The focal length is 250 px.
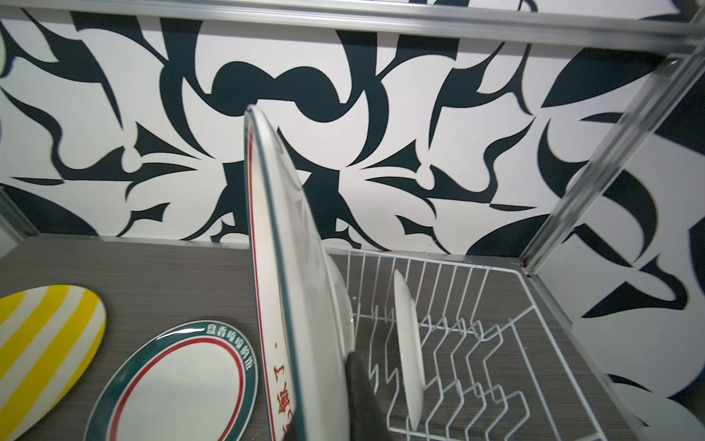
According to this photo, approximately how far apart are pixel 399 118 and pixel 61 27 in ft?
1.720

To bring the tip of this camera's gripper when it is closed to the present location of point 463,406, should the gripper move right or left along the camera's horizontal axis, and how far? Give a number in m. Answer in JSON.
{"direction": "right", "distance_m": 0.178}

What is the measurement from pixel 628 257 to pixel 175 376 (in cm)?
76.3

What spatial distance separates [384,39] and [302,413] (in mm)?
433

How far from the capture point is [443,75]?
39.1 centimetres

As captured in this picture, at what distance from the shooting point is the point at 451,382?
383 millimetres

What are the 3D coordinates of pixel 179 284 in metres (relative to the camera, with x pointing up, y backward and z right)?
(-0.114, -0.487, -0.316)

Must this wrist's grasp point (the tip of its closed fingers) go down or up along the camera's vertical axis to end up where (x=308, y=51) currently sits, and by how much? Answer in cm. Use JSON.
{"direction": "up", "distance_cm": 29.3}

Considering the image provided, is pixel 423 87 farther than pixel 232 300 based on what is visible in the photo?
No

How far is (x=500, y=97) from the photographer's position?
408mm

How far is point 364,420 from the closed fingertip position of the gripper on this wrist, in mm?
38

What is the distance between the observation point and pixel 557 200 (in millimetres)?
533

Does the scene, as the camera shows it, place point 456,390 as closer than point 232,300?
Yes

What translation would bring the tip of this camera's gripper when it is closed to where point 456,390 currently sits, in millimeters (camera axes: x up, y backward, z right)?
(-186, -279, 173)

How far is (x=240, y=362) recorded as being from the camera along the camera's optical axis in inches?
14.63

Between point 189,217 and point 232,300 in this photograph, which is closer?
point 232,300

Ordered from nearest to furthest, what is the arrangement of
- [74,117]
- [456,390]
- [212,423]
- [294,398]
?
[294,398] < [212,423] < [456,390] < [74,117]

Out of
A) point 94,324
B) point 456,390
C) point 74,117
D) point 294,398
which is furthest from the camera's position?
point 74,117

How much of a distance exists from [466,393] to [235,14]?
59.8 centimetres

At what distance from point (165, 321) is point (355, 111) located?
47.6cm

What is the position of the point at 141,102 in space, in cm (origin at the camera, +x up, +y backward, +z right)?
(19.2, -42.1, -33.7)

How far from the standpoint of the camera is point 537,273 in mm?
608

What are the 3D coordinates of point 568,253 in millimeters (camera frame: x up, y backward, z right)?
(-62, -535, 499)

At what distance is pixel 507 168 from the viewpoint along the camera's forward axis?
19.11 inches

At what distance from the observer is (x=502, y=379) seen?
395 millimetres

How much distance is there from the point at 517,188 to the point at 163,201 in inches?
29.72

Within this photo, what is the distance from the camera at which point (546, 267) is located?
588 mm
